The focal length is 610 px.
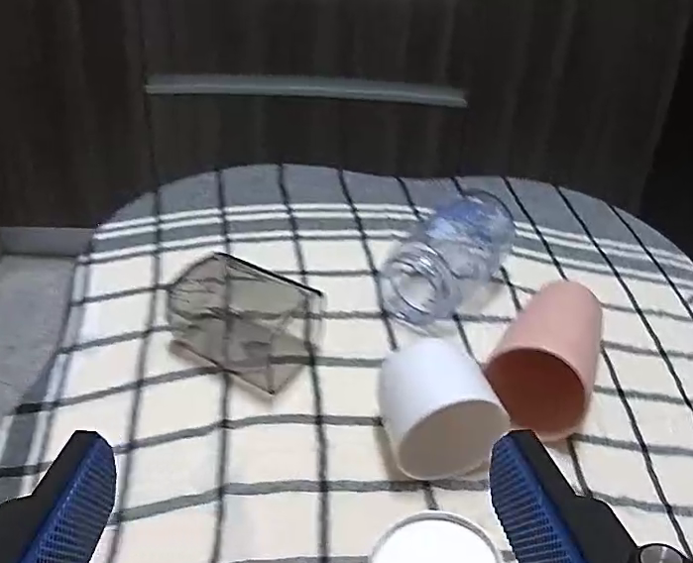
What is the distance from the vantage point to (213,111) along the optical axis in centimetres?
109.6

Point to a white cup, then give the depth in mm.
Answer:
(439, 410), 322 mm

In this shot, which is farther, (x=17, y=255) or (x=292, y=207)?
(x=17, y=255)

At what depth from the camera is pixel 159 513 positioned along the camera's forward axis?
0.32 meters

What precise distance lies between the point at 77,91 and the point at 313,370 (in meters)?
0.91

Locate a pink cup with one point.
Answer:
[547, 357]

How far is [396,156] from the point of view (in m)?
1.16

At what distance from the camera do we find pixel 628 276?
0.55m

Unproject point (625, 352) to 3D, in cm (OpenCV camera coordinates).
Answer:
(23.0, 5.8, 46.4)

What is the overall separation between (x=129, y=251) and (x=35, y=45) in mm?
744

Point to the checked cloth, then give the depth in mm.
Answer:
(210, 500), 332 mm

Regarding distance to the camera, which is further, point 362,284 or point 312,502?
point 362,284

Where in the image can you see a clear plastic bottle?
(449, 252)

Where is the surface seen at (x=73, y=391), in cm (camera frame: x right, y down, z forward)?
(-18.7, 7.6, 38.8)

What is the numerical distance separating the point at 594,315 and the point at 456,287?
0.11 metres

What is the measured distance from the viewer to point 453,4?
98.2cm

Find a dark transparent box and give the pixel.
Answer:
(245,321)

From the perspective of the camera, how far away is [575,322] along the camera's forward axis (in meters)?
0.39

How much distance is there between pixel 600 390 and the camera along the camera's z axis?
428mm

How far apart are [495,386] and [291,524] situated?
0.16 meters

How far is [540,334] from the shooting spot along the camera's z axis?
1.207 ft

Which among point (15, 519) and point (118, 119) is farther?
point (118, 119)
